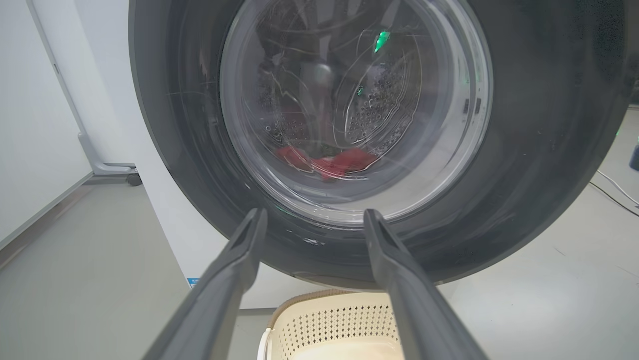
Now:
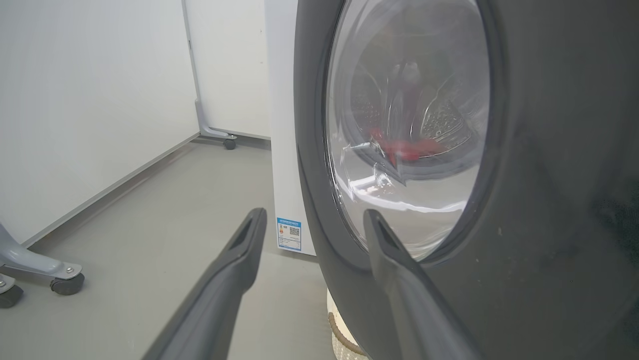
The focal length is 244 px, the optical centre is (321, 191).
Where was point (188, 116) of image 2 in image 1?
[74, 154]
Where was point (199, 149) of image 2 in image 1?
[95, 192]
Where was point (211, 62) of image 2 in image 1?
[89, 86]
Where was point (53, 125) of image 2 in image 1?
out of view
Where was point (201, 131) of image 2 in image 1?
[95, 170]
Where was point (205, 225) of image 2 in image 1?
[102, 298]
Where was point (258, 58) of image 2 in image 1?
hidden
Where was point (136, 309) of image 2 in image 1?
out of view
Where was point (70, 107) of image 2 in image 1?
out of view
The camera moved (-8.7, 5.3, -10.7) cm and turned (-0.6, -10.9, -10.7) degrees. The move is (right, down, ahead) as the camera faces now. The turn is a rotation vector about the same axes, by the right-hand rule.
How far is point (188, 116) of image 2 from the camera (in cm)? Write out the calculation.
Same point in image 1: (74, 154)
Lens distortion: too large to triangulate
Estimated depth ~ 111.5 cm
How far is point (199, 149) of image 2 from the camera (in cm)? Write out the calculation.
Same point in image 1: (95, 192)
Lens distortion: too large to triangulate
Estimated depth ~ 122.0 cm
